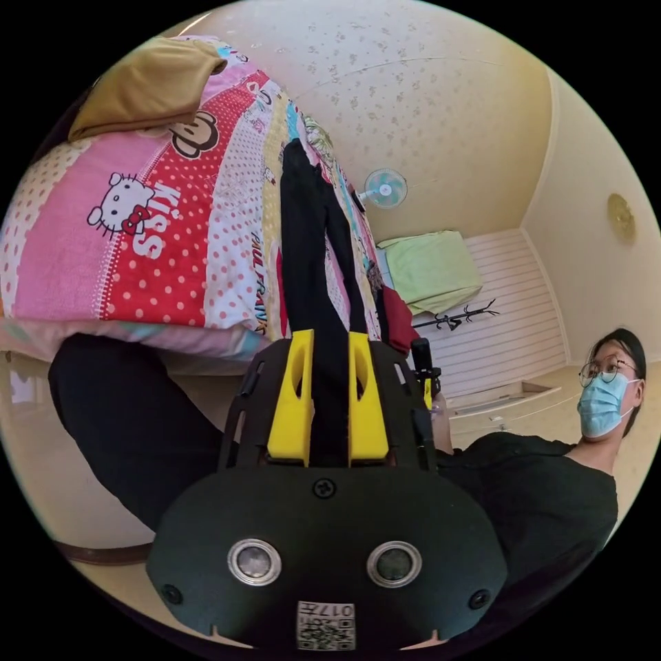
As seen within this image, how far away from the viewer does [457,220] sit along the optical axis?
1.811 meters

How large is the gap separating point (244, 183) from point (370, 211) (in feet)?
5.988

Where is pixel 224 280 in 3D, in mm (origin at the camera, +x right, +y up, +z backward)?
(-143, 75, -224)

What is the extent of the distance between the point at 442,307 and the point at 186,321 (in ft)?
8.071

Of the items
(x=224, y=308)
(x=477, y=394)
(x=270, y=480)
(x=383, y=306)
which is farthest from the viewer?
(x=477, y=394)

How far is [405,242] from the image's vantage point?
6.828 ft

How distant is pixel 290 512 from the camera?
0.039 m

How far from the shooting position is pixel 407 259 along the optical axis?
2.080 m

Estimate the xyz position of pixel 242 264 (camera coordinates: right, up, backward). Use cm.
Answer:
(-12.8, 10.4, -24.5)

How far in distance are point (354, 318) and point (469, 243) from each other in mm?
2522

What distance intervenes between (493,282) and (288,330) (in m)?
2.699

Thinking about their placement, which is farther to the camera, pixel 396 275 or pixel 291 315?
pixel 396 275

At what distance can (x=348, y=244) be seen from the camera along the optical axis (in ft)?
2.354

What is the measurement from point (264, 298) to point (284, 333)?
72 mm

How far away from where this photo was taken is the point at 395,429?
0.222ft

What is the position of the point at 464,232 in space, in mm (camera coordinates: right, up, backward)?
(1701, 1385, -1981)

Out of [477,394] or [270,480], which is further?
[477,394]

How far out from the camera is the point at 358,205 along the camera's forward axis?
4.406 ft

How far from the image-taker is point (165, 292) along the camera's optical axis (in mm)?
149

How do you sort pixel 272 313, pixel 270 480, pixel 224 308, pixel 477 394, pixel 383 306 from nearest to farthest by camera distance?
1. pixel 270 480
2. pixel 224 308
3. pixel 272 313
4. pixel 383 306
5. pixel 477 394

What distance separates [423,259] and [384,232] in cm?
55.9

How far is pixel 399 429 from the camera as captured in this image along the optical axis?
2.66 inches

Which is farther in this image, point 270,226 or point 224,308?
point 270,226
